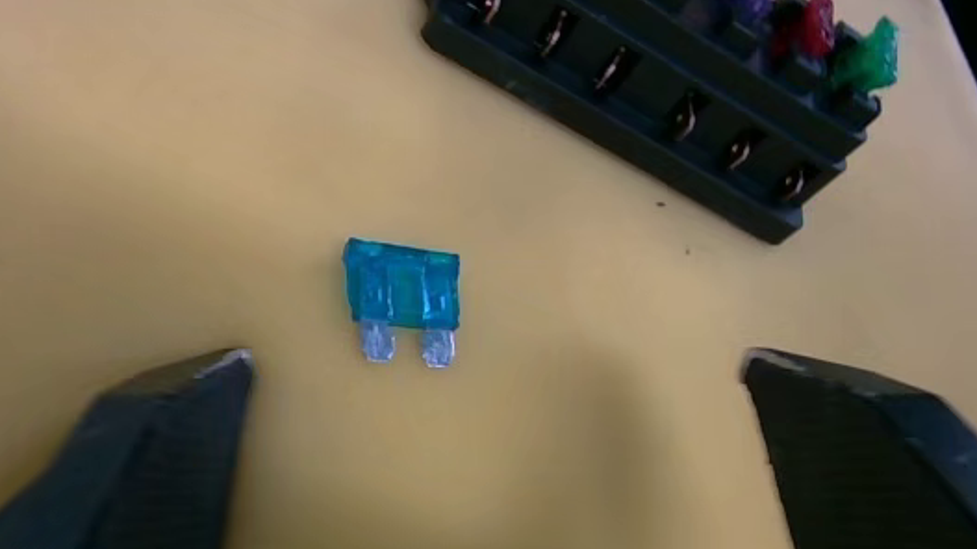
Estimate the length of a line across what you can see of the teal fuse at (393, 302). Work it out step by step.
Actual span ≈ 1.7 cm
Opposite edges: (347, 298), (458, 309)
Span in pixels = sqrt((458 - 347)^2 + (309 - 298)^2) = 112 px
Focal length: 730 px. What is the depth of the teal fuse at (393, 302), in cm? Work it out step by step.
Distance from the camera = focal length * actual span / span in pixels = 730 * 1.7 / 112 = 11.1 cm
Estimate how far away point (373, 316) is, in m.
0.109
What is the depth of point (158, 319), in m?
0.100
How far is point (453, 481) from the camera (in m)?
0.105
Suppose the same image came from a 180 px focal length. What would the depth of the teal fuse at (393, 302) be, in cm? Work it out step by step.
Distance from the camera = focal length * actual span / span in pixels = 180 * 1.7 / 112 = 2.7 cm
